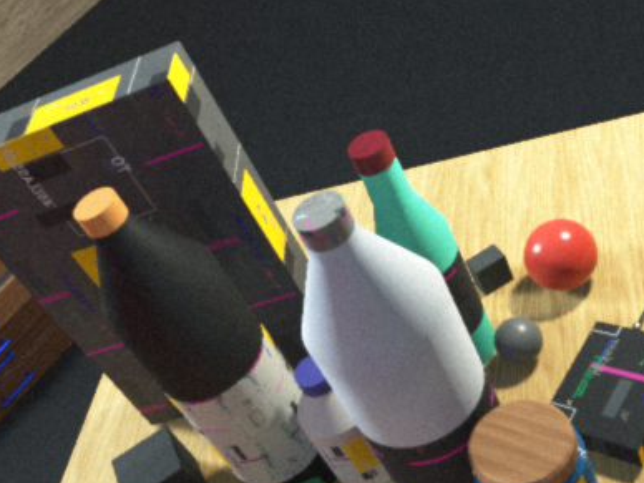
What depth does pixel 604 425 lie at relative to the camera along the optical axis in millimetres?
636

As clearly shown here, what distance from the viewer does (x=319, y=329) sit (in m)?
0.487

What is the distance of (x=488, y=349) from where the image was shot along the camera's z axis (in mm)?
747

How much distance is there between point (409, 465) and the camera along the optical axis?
54.1 cm

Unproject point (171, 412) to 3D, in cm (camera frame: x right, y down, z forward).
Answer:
(-14.5, 16.5, 84.7)

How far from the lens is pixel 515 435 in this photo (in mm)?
508

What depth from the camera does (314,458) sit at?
70.0 centimetres

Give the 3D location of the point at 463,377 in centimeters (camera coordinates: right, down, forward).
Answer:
(8.2, 7.9, 51.3)

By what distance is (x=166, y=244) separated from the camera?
58.5cm

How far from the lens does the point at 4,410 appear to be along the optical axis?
2250mm

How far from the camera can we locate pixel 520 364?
2.365ft
